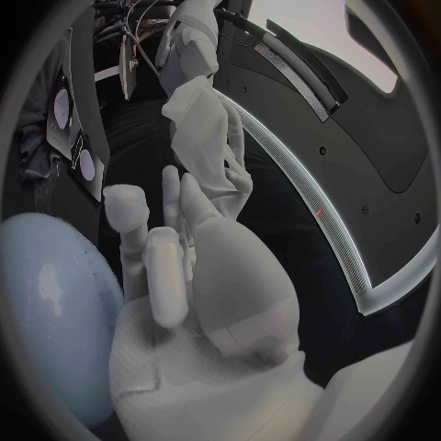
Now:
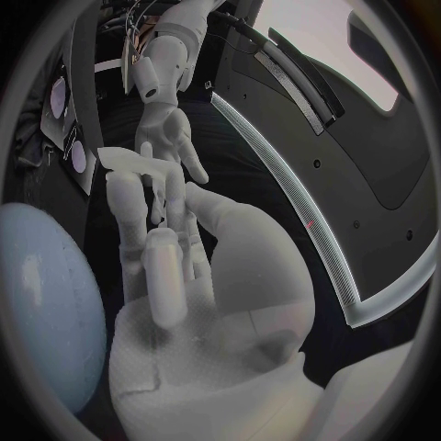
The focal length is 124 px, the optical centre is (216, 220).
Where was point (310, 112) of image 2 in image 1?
[314, 100]
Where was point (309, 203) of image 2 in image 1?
[316, 191]
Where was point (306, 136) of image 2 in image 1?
[310, 123]
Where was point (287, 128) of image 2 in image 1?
[290, 117]
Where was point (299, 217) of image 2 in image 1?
[307, 206]
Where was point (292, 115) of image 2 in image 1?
[294, 103]
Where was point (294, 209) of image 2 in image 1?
[302, 198]
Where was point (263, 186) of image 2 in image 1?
[269, 178]
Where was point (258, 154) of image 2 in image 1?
[263, 146]
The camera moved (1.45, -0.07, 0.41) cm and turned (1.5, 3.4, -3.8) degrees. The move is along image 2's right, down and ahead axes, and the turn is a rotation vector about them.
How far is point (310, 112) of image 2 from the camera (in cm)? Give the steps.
Match in image 1: (314, 100)
Lens distortion: too large to triangulate
Estimated depth ≈ 30.0 cm
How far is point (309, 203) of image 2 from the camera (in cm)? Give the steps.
Match in image 1: (316, 191)
Lens distortion: too large to triangulate
Estimated depth ≈ 109.7 cm
